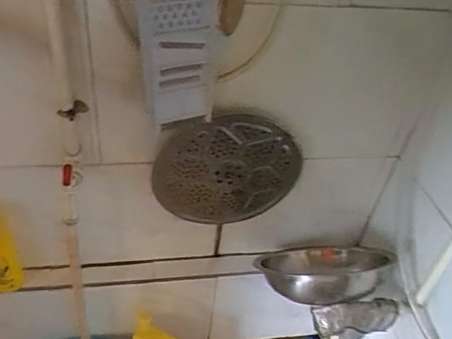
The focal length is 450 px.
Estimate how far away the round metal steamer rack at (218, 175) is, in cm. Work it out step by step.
Opposite edges: (151, 169), (302, 169)
True span ~ 27.7 cm
Apparent span = 302 - 151 = 151 px
Depth = focal length * true span / apparent span = 450 * 27.7 / 151 = 82.5 cm
